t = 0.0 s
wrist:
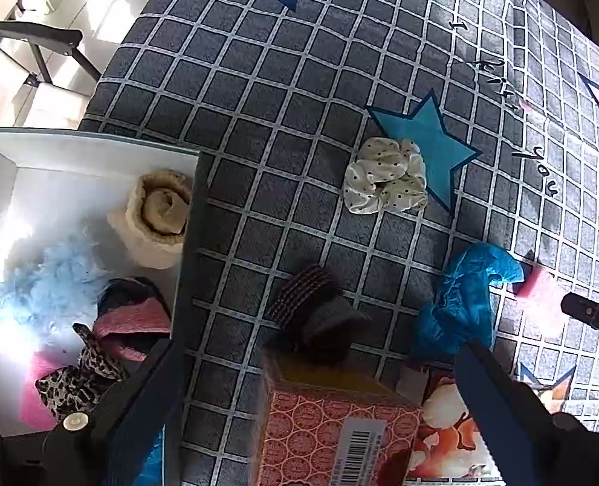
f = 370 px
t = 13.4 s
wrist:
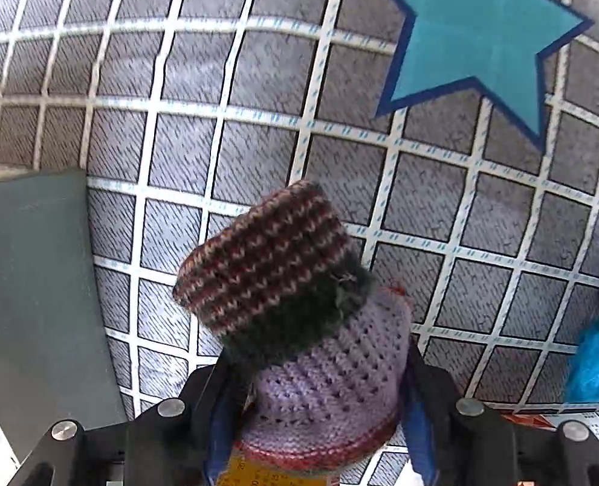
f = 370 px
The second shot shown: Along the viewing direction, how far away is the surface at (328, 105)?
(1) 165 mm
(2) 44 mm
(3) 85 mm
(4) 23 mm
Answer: 1
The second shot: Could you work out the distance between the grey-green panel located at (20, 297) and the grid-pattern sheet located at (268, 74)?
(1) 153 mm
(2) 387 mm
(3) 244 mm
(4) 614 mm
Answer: 1
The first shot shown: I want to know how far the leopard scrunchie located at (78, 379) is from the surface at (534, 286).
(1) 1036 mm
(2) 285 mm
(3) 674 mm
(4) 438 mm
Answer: 4
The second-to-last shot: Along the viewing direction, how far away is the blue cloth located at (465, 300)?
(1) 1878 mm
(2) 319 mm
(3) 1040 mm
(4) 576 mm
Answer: 2
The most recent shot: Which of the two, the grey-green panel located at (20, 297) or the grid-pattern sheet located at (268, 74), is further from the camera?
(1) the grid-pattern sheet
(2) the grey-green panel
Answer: 1
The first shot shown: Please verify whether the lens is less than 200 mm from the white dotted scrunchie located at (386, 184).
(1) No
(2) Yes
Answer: 1
